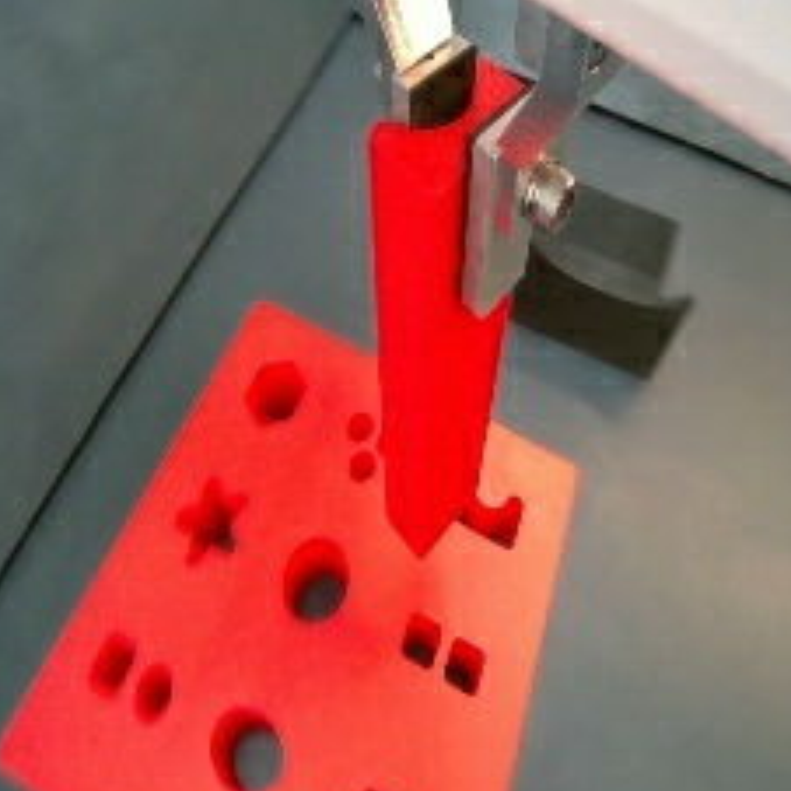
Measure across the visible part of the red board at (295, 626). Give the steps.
Real size ≈ 22.7 cm
Edge pixels: (125, 535), (516, 745)
Apparent size = √((516 - 125)² + (745 - 535)²) = 444 px
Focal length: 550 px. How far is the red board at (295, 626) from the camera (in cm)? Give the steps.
Distance from the camera = focal length · real size / apparent size = 550 · 22.7 / 444 = 28.1 cm
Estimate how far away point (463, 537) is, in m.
0.316
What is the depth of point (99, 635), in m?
0.282
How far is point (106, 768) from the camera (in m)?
0.258
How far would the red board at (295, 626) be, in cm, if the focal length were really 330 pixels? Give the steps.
Distance from the camera = focal length · real size / apparent size = 330 · 22.7 / 444 = 16.9 cm
